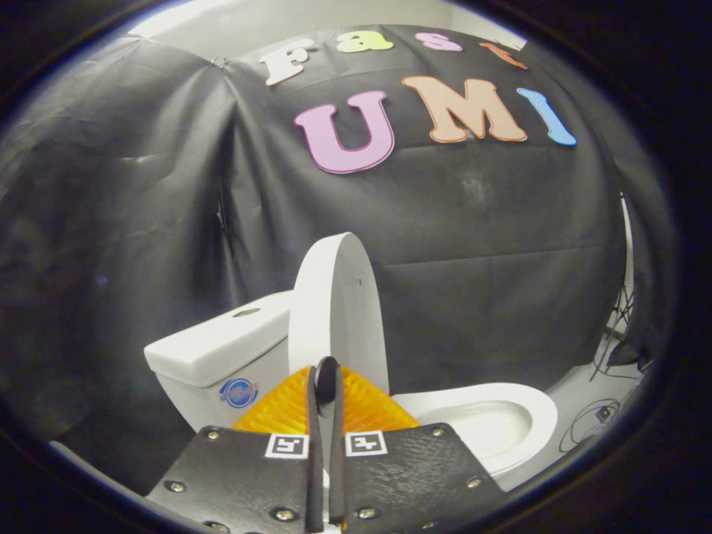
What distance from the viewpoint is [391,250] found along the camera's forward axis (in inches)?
27.47

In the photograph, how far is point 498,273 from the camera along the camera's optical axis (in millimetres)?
625

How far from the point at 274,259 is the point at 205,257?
0.235m

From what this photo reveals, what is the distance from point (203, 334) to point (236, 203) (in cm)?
55.3

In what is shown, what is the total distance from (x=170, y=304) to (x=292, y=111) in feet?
2.705

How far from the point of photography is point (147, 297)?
36.3 centimetres

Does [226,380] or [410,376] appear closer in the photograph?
[226,380]

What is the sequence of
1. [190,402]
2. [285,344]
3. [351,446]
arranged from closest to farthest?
1. [351,446]
2. [190,402]
3. [285,344]

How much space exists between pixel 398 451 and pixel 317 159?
825 mm

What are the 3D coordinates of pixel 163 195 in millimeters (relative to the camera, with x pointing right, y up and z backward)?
(-431, 198, -405)

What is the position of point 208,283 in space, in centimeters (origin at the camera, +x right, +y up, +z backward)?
(-36.5, -4.5, -52.3)

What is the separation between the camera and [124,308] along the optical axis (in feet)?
1.045

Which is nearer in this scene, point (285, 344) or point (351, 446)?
point (351, 446)

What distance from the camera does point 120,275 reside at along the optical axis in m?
0.320

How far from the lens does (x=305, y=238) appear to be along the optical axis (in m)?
0.748

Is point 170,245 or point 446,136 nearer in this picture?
point 170,245

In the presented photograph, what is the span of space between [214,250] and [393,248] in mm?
500

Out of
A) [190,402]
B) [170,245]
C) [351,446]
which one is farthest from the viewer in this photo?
[170,245]

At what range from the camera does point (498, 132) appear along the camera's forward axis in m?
0.550

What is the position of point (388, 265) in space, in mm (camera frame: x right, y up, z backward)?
(94, 4, -704)

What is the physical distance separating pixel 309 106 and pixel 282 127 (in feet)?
0.447

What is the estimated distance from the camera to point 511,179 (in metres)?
0.579

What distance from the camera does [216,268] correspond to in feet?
1.870
